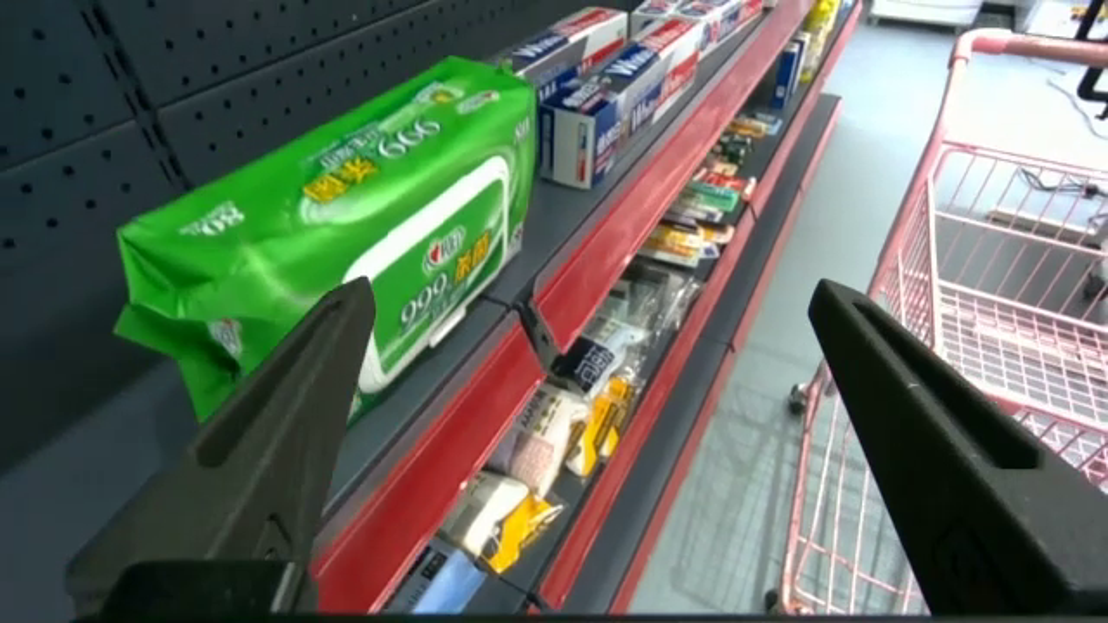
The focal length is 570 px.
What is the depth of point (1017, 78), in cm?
271.4
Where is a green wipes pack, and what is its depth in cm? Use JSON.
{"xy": [386, 199], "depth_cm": 21.9}
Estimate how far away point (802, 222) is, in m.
1.892
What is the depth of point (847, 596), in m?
1.034
